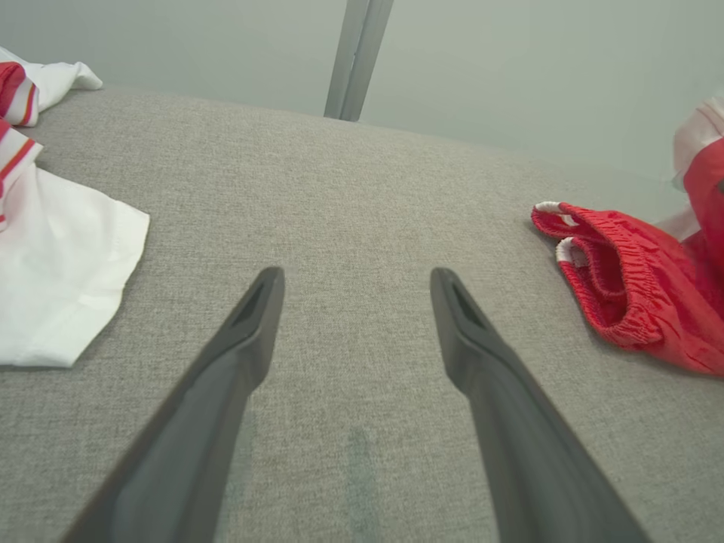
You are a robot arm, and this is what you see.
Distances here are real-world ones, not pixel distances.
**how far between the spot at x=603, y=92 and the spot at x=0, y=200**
Approx. 1.012 m.

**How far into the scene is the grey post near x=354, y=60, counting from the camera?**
Approx. 0.631 m.

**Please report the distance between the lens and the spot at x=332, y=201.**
Approx. 0.258 m.

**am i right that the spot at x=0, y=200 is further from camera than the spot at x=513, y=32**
No.

